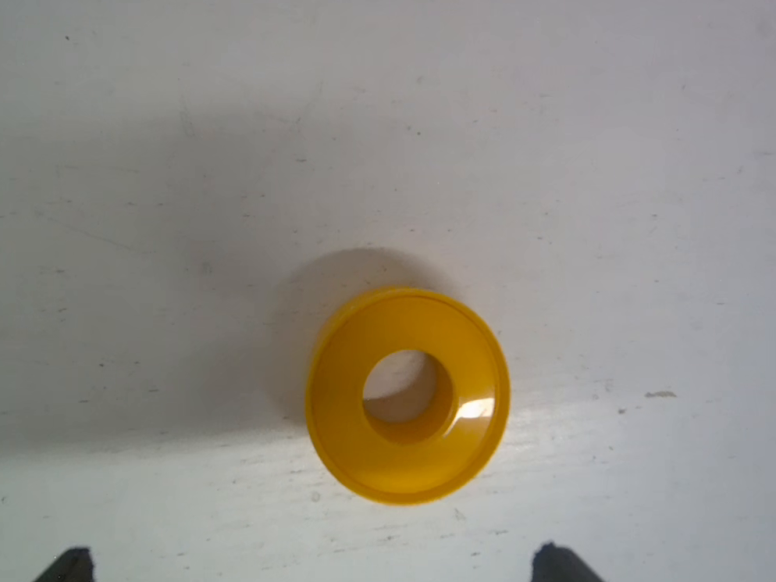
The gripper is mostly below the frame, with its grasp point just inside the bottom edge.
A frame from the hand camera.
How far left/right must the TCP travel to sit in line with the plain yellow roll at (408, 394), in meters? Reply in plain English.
Laterally, the plain yellow roll at (408, 394) lies away from the gripper tips by 0.023 meters right.
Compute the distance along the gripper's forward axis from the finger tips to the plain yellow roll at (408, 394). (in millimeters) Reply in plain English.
Projected onto the approach axis, the distance from the fingertips to the plain yellow roll at (408, 394) comes to 64 millimeters.
